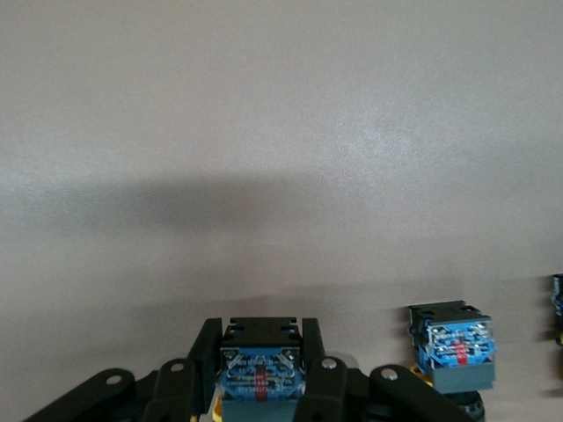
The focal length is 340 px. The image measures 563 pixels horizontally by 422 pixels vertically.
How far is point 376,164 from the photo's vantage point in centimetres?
19.1

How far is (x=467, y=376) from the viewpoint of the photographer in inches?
6.80

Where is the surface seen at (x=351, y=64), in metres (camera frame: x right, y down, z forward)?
(0.037, -0.080, 0.184)

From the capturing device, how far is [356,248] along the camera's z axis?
0.196 meters

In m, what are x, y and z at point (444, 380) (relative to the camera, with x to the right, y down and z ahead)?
(0.083, 0.086, 0.174)

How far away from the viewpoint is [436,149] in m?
0.189

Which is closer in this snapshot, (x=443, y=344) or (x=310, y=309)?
(x=443, y=344)

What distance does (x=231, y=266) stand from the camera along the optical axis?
198 millimetres

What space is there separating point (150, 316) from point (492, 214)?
8.17 inches

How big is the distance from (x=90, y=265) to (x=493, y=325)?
0.241 meters

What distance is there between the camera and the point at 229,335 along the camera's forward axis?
150 mm

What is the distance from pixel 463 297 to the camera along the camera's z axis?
7.83 inches

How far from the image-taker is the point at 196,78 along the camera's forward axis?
18.6 centimetres

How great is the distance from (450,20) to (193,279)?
202 mm

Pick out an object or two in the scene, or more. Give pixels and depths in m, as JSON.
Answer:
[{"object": "button", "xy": [260, 374], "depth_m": 0.141}]

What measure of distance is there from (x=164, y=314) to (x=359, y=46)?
0.188 meters

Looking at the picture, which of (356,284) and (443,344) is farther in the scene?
(356,284)
